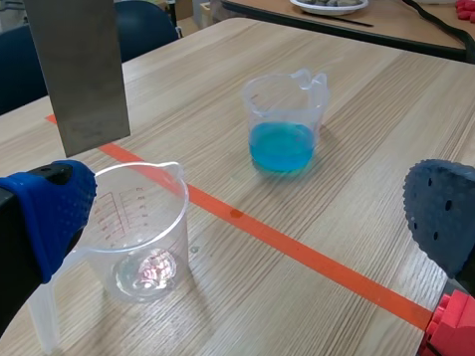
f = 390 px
**Question:** how wide would u say the blue liquid @ (x=281, y=145) is
**Answer:** ~7.0cm

